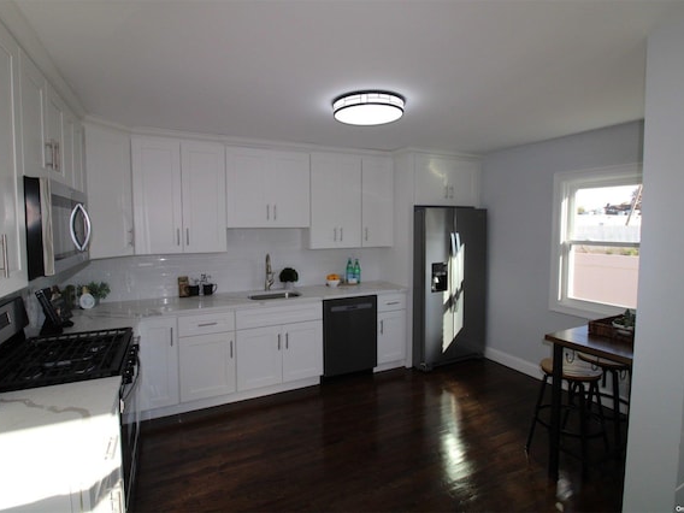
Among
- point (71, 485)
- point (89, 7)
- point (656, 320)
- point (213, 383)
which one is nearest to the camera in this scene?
point (71, 485)

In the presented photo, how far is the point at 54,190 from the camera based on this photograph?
1.78 metres

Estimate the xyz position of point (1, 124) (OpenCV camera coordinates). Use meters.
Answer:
(-1.24, -0.48, 1.37)

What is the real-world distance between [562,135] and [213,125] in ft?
10.2

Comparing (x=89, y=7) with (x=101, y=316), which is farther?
(x=101, y=316)

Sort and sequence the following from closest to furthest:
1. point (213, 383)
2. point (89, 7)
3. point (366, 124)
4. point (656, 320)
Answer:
point (89, 7) < point (656, 320) < point (366, 124) < point (213, 383)

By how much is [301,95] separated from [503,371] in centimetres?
345

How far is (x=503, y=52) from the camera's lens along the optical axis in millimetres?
1882

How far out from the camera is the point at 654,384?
180 cm

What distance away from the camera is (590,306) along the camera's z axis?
3555mm

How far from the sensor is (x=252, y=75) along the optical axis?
82.4 inches

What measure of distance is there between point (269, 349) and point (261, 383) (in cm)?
31

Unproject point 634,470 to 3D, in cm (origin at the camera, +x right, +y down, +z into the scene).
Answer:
(142, 104, 190)

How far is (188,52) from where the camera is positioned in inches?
71.8

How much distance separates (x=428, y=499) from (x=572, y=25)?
2.48m

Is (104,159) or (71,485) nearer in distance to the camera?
(71,485)

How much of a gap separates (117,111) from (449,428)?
340 cm

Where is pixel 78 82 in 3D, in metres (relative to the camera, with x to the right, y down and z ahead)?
(-1.53, -1.01, 2.18)

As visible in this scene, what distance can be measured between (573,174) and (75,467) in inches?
162

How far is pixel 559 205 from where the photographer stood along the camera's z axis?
3734mm

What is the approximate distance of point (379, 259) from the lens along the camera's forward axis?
4672mm

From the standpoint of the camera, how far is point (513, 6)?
4.94ft

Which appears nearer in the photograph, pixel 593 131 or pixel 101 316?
pixel 101 316
